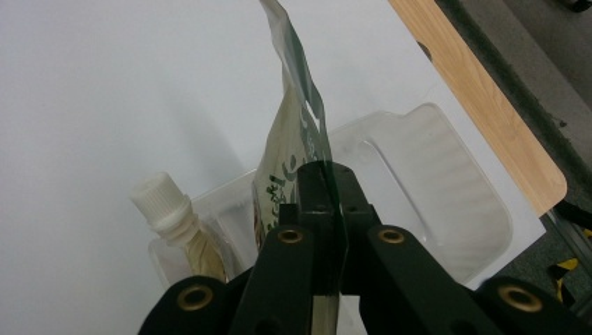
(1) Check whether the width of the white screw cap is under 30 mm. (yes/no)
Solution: yes
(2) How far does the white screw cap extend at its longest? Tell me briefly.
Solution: Roughly 29 mm at its longest.
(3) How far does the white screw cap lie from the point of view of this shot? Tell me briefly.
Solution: Its depth is about 116 mm.
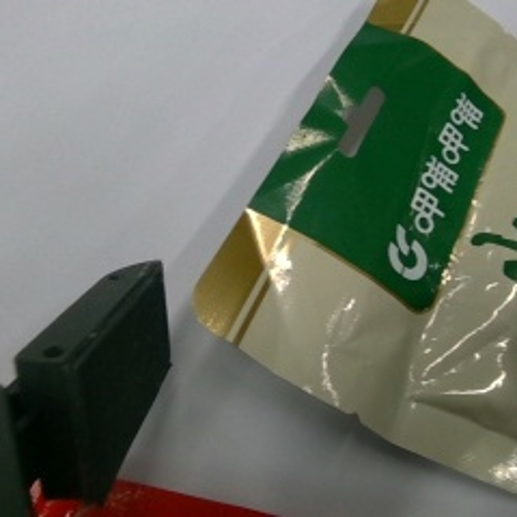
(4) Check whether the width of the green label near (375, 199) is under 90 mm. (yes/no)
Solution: yes
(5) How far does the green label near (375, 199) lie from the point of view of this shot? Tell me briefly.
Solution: Its depth is about 110 mm.
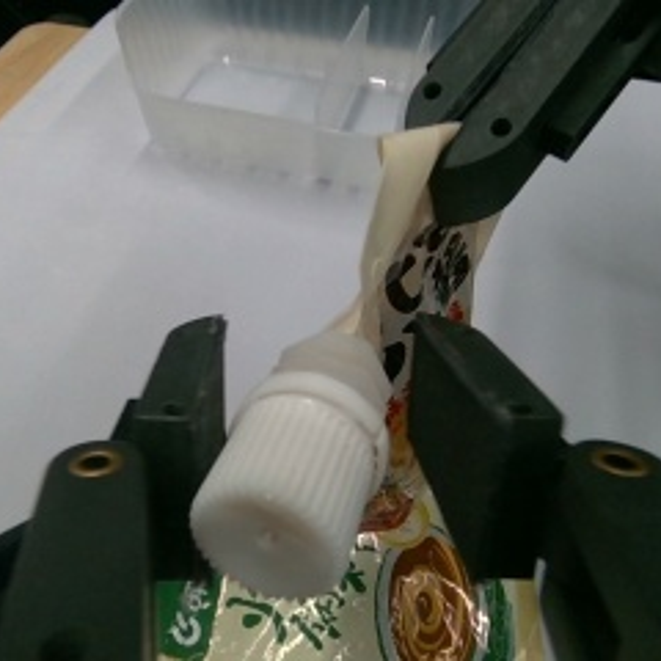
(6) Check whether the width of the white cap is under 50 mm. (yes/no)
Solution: yes
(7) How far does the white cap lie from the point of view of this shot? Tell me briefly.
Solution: Its depth is about 73 mm.
